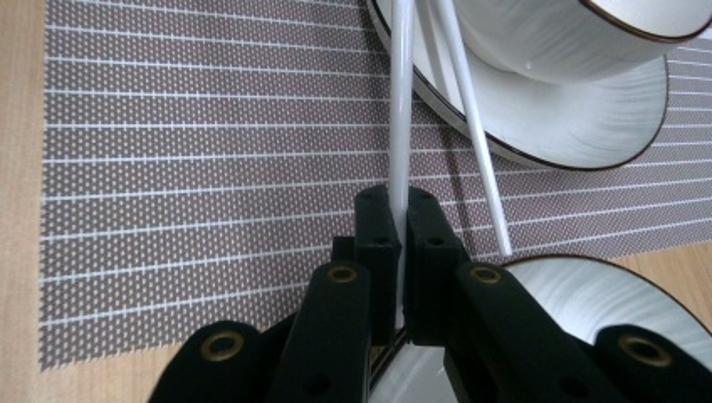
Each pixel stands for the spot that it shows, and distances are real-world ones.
pixel x=380, y=83 / pixel x=89, y=212 distance: 126 millimeters.
pixel x=516, y=111 depth estimate: 186 millimeters.
straight-line distance pixel x=640, y=17 to pixel x=360, y=170: 145 millimeters.
pixel x=360, y=170 to pixel x=163, y=328 depth separation: 38 millimeters.
further back: pixel x=380, y=83 or pixel x=34, y=205: Pixel x=380, y=83.
pixel x=640, y=17 vs pixel x=89, y=212 closest: Pixel x=89, y=212.
est. distance pixel x=516, y=111 to pixel x=163, y=328: 182 millimeters.
